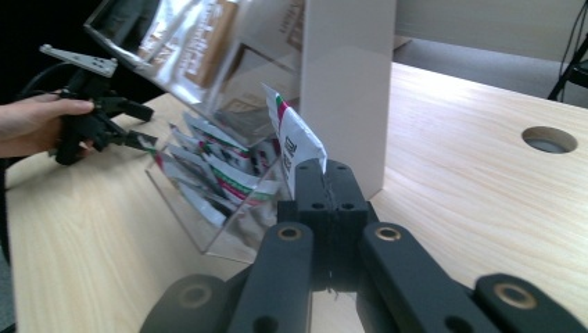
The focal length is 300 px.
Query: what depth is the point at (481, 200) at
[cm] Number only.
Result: 29.0
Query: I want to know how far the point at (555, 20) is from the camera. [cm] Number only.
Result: 163.9
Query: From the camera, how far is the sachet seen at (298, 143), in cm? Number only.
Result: 12.8
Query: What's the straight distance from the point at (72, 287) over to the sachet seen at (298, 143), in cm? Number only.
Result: 29.8
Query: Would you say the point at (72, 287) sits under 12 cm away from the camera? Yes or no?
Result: no
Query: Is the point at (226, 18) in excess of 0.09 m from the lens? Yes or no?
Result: yes
